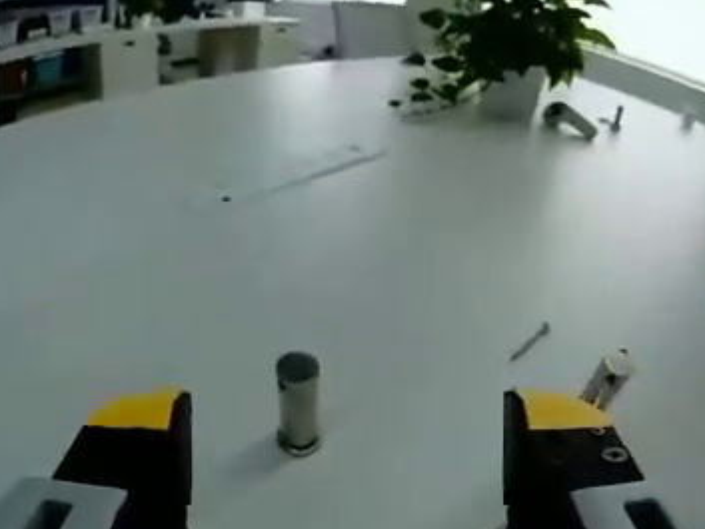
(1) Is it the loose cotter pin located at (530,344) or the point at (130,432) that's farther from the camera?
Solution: The loose cotter pin located at (530,344) is further.
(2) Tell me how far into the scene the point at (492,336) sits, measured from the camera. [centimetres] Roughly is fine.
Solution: 30 centimetres, roughly.
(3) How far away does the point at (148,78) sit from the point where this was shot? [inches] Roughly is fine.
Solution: 92 inches.
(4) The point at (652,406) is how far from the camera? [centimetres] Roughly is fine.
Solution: It's about 24 centimetres away.
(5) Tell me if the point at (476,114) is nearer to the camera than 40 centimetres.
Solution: No.
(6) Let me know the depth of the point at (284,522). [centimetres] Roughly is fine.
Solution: It's roughly 18 centimetres from the lens.
